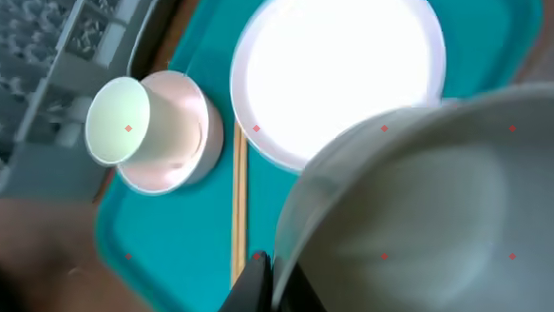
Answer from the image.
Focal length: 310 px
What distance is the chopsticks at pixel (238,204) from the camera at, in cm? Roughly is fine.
30 cm or so.
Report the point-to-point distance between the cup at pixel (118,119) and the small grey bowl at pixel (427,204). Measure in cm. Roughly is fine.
Roughly 25 cm.
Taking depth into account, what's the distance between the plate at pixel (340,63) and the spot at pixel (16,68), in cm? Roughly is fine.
About 45 cm apart.
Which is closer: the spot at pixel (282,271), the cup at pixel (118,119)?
It looks like the spot at pixel (282,271) is nearer.
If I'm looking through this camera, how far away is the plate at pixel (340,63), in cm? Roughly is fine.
28 cm or so.
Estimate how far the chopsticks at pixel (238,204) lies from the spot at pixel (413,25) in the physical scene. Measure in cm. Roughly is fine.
About 22 cm.
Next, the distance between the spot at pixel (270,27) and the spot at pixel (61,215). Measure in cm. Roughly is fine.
Approximately 36 cm.
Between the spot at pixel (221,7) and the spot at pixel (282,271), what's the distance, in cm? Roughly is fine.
Close to 34 cm.
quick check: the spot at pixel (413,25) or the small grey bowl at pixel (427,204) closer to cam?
Closer: the small grey bowl at pixel (427,204)
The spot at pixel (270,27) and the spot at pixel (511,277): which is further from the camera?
I think the spot at pixel (270,27).
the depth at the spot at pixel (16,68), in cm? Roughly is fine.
Somewhere near 42 cm.
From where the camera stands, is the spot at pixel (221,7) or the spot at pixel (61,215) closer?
It looks like the spot at pixel (221,7) is nearer.
